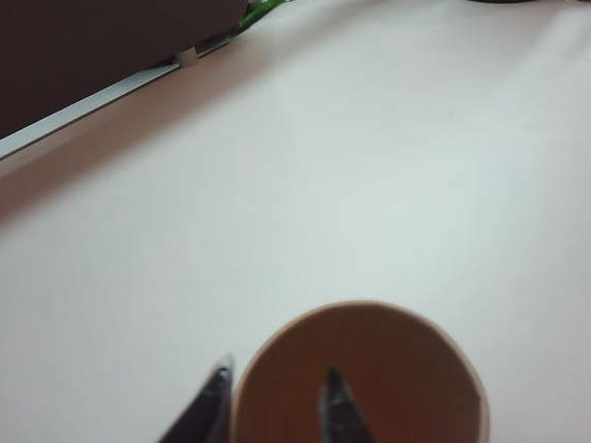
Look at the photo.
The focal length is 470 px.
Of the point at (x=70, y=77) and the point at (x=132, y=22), the point at (x=132, y=22) is higher.
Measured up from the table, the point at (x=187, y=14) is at 55 millimeters.
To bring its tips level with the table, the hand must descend 139 millimeters.
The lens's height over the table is 228 millimeters.
